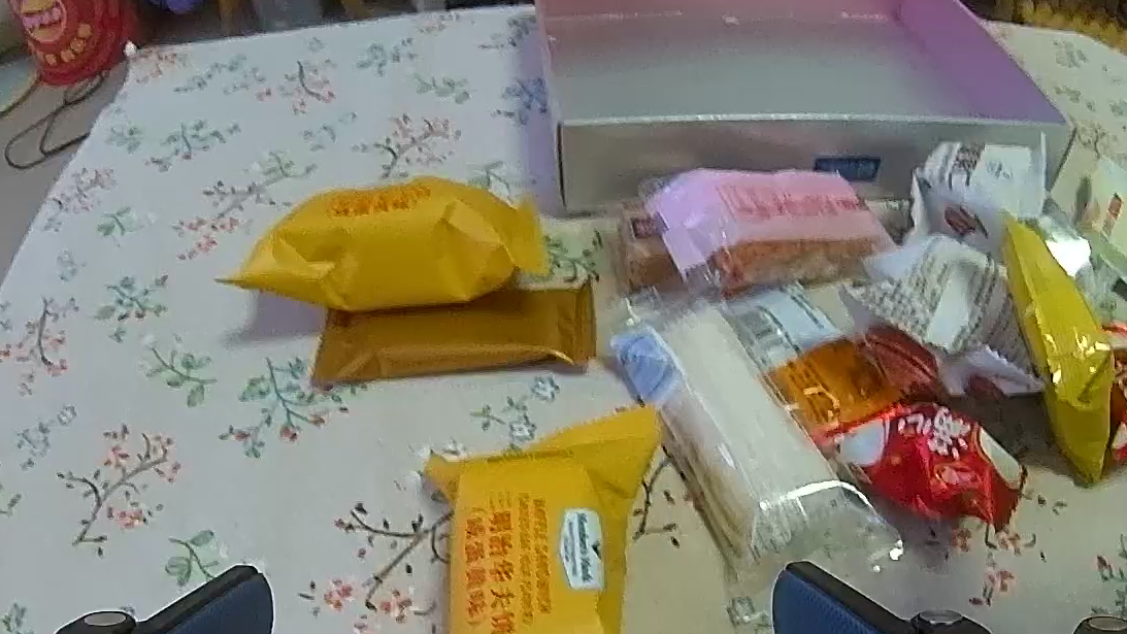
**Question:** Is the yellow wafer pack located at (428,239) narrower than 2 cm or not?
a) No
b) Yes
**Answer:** a)

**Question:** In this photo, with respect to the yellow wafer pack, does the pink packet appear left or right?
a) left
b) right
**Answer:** b)

